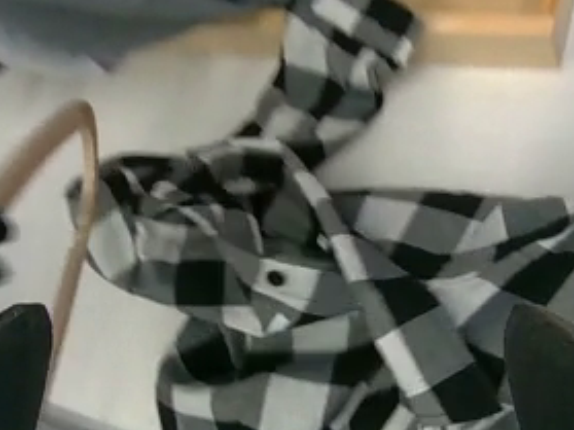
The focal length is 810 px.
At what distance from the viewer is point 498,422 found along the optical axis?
19.88 inches

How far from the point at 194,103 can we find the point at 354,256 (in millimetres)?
296

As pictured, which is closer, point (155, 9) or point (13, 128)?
point (155, 9)

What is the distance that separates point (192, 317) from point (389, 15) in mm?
281

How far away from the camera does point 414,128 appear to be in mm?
629

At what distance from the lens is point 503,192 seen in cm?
58.2

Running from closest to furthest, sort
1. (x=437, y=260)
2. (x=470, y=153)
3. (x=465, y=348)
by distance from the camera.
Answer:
(x=465, y=348)
(x=437, y=260)
(x=470, y=153)

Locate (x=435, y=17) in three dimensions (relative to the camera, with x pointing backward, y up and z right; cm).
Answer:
(-59.5, 14.6, 10.9)

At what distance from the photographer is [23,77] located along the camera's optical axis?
0.843 m

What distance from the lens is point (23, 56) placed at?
1.996 ft

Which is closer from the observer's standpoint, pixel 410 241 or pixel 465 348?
pixel 465 348

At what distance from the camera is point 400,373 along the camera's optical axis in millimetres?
467

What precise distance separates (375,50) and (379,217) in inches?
5.30

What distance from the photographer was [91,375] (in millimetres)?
677

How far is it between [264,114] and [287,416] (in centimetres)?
26.7

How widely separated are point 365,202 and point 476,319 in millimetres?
142

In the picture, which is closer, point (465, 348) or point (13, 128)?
point (465, 348)

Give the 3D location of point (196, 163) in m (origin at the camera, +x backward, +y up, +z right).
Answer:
(-0.625, 0.040, -0.070)

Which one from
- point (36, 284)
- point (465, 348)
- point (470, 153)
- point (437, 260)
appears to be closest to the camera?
point (465, 348)

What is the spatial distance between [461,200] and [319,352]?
14.5cm

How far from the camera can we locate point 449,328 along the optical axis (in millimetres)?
470

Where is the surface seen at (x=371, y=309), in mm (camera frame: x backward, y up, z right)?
(-481, -56, 50)

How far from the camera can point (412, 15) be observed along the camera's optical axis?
0.586 m
